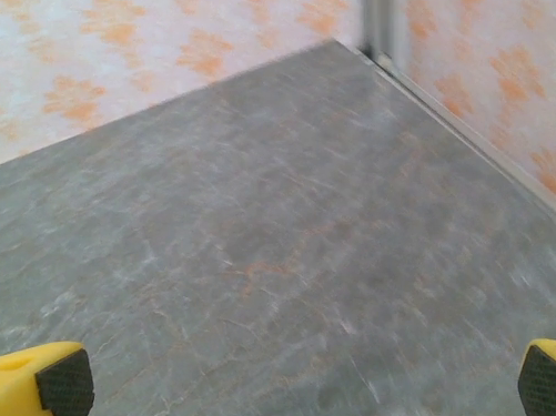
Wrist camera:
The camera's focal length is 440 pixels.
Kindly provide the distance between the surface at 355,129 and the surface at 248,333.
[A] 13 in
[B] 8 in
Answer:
B
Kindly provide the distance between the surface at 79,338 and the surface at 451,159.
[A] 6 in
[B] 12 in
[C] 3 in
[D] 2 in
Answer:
B
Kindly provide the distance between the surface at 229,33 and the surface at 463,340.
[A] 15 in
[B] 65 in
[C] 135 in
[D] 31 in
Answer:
A
